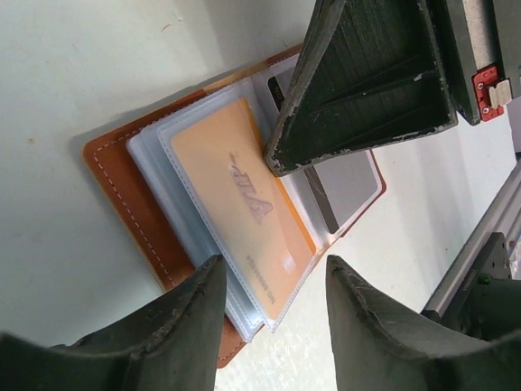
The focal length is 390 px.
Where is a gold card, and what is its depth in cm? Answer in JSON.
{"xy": [256, 221], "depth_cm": 16.9}
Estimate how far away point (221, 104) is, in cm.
16.0
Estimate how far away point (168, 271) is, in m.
0.15
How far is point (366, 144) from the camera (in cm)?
16.3
